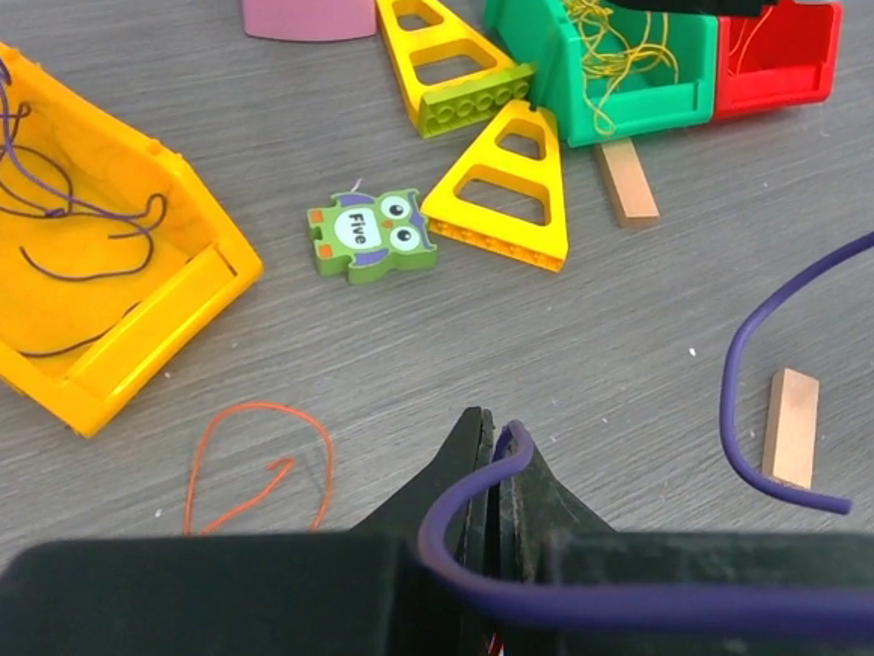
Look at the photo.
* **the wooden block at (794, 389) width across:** 0.03 m
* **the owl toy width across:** 0.07 m
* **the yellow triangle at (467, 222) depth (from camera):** 0.40 m
